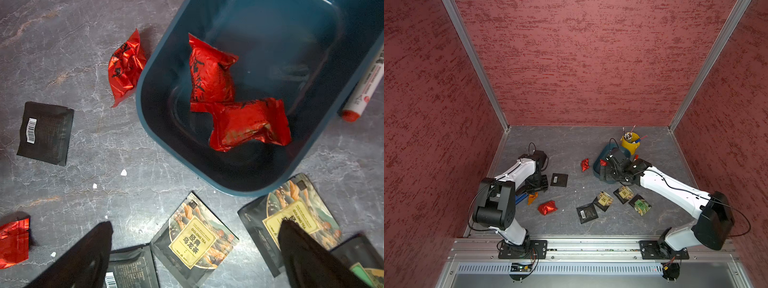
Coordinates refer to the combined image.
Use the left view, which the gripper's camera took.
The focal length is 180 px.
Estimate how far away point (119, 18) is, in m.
0.261
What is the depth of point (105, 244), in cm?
9.1
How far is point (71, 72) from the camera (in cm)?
27.2
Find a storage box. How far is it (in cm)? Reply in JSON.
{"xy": [151, 85], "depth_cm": 19.2}
